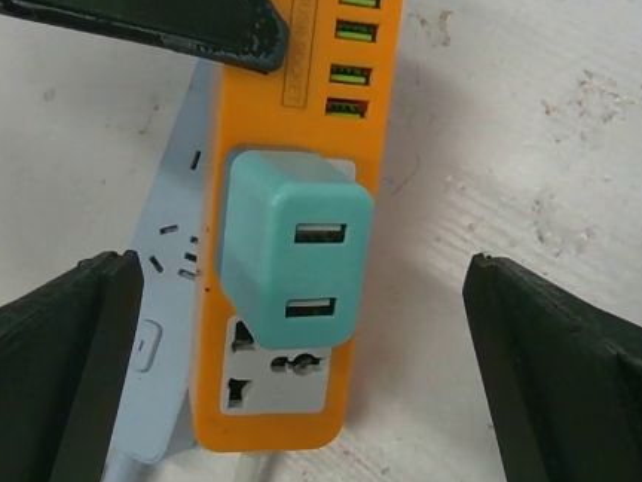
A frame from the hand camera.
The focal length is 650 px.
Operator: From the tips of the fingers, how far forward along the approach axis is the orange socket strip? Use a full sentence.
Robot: Depth-wise, along the approach, the orange socket strip lies in front of the fingers by 0.053 m.
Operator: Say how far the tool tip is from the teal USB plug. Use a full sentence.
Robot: Measured from the fingertips, the teal USB plug is 0.006 m away.
